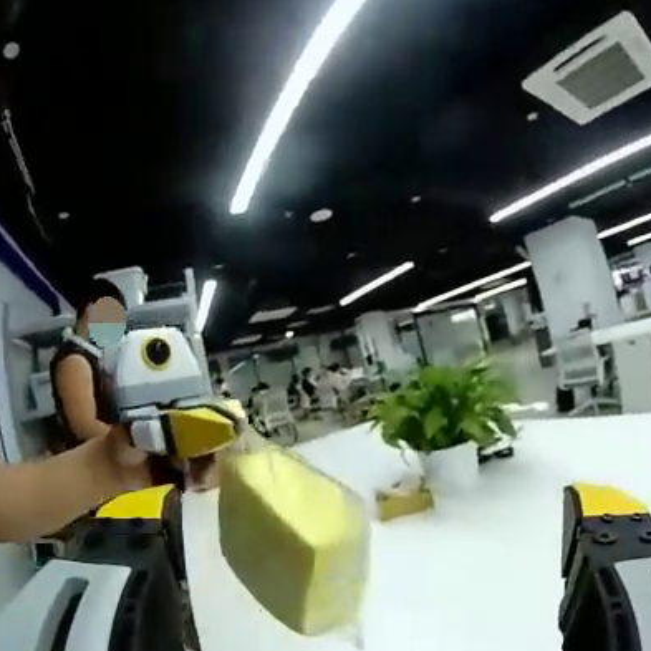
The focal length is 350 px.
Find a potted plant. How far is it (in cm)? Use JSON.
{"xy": [446, 414], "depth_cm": 74.8}
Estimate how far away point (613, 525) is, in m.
0.07
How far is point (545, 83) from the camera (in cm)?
154.9
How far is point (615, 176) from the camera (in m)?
3.56
